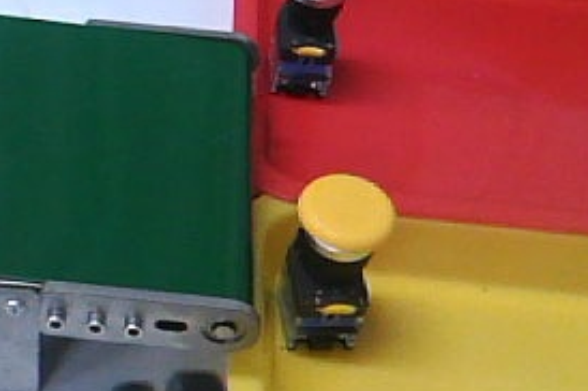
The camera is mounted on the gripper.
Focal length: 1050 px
The yellow button at pixel (x=344, y=209) is how far from the red tray at pixel (x=544, y=74) (meters)?
0.243 meters
Could you tell me the width of the yellow button at pixel (x=344, y=209) (meters)?
0.036 meters
Is the red tray at pixel (x=544, y=74) farther from the camera than the yellow button at pixel (x=344, y=209), or is it the other way around?
the red tray
